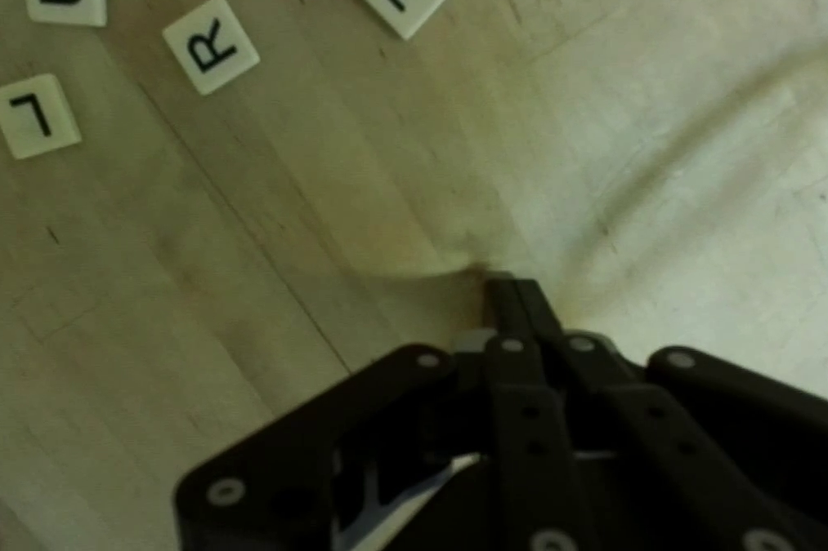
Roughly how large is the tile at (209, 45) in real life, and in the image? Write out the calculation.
Actual span: about 1.9 cm
Opposite edges: (180, 64), (240, 27)
Span in the image = sqrt((240 - 180)^2 + (64 - 27)^2) = 70 px
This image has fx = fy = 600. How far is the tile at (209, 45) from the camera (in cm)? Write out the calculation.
Depth = focal length * actual span / span in the image = 600 * 1.9 / 70 = 16.3 cm
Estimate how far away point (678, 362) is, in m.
0.118
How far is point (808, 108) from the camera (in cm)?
16.1
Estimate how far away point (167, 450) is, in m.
0.190
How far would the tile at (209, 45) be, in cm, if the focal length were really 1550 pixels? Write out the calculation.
Depth = focal length * actual span / span in the image = 1550 * 1.9 / 70 = 42.1 cm
